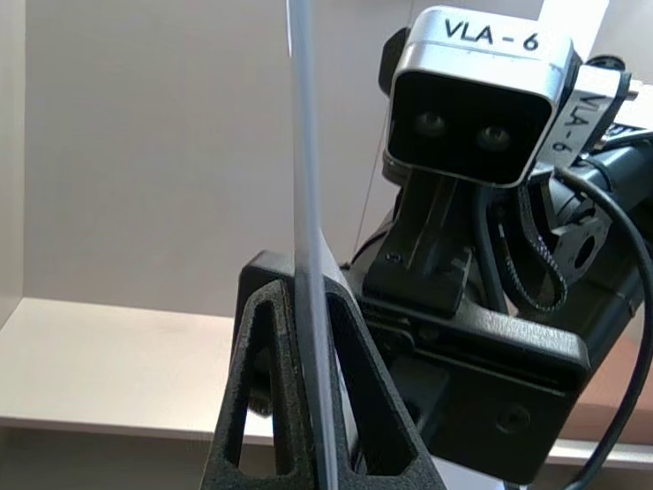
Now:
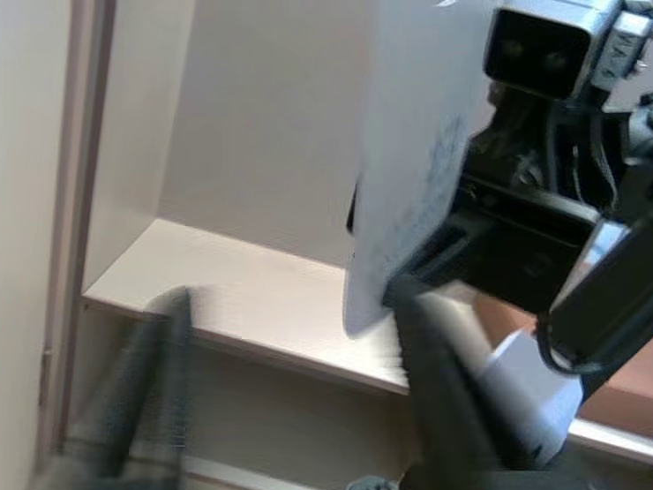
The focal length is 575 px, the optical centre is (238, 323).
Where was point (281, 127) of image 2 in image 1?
[145, 184]
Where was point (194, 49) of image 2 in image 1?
[34, 114]
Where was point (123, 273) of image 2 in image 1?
out of view
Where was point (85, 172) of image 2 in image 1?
out of view
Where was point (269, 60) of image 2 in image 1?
[119, 116]
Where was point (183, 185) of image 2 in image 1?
[47, 259]
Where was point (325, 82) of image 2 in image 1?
[182, 132]
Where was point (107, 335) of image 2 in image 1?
out of view
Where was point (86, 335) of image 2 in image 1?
out of view
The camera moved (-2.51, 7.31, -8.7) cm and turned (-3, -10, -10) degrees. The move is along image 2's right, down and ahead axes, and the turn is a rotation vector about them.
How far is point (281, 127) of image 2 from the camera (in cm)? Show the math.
In image 1: (145, 184)
Lens distortion: small
Without the rotation = (145, 184) rotated by (3, 10, 10) degrees = (273, 148)
Parallax in y = 148 - 127 = 21 px
Pixels from centre = 148 - 323 = -175 px
Depth = (focal length × move down - pixels from centre × move ahead) / parallax = (575 × 7.31 - (-175) × (-8.7)) / 21 = (4203.25 - 1522.5) / 21 = 2680.75 / 21 = 127.7 cm
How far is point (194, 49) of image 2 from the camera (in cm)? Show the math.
In image 1: (34, 114)
Lens distortion: small
Without the rotation = (34, 114) rotated by (3, 10, 10) degrees = (178, 65)
Parallax in x = 178 - 194 = -16 px
Pixels from centre = 178 - 238 = -60 px
Depth = (focal length × move right - pixels from centre × move ahead) / parallax = (575 × (-2.51) - (-60) × (-8.7)) / (-16) = (-1443.25 - 522) / (-16) = -1965.25 / (-16) = 122.8 cm
